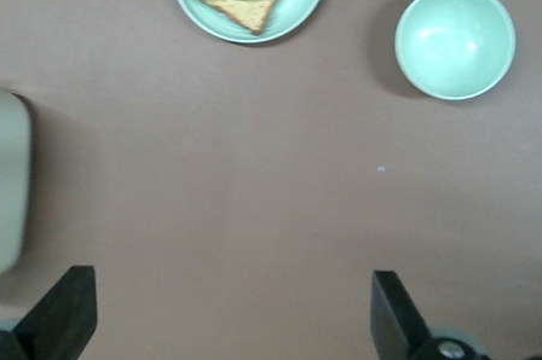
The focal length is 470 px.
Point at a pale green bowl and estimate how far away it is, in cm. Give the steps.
Location: (455, 38)
Edge pixels: (396, 42), (514, 42)
Size in pixels = 514 − 396 = 118 px
Actual size ≈ 13.6 cm
Distance = focal length × actual size / size in pixels = 470 × 13.6 / 118 = 54.2 cm
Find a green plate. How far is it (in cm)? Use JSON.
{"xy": [297, 4], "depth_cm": 60.0}
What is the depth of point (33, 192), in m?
0.638
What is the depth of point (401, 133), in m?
0.602
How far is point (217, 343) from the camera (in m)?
0.622
